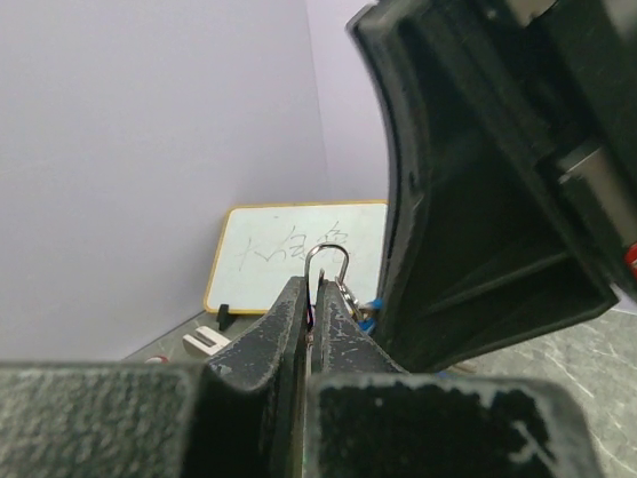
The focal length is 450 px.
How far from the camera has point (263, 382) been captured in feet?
0.204

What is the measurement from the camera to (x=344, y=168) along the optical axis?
0.924 metres

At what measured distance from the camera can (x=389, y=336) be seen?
0.142 meters

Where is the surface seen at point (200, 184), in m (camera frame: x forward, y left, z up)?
(0.756, 0.196, 0.091)

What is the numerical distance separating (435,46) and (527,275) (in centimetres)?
6.8

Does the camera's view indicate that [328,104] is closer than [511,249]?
No

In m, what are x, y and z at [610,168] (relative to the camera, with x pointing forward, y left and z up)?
(0.097, -0.065, 0.016)

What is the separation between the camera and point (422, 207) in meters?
0.112

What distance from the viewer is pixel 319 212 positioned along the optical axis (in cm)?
77.9

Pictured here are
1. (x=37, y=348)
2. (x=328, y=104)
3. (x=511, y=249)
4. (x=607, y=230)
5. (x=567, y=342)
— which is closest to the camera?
(x=607, y=230)

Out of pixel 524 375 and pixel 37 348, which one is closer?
pixel 524 375

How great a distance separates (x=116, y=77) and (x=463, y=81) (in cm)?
64.1

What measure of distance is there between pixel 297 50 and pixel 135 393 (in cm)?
88.9

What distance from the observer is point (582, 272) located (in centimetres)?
11.9

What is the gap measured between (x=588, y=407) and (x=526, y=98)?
49.2cm

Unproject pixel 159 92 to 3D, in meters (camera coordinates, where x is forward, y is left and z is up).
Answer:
(0.669, 0.235, 0.218)

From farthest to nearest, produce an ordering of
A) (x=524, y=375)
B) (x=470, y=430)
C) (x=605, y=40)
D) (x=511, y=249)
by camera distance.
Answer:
(x=524, y=375) → (x=511, y=249) → (x=605, y=40) → (x=470, y=430)

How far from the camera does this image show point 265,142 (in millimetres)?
836

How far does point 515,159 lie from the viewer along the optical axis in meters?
0.100

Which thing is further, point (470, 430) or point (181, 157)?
point (181, 157)

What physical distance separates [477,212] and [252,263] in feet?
2.125

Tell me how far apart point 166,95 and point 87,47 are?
12.1cm

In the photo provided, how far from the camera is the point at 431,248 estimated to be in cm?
12.7
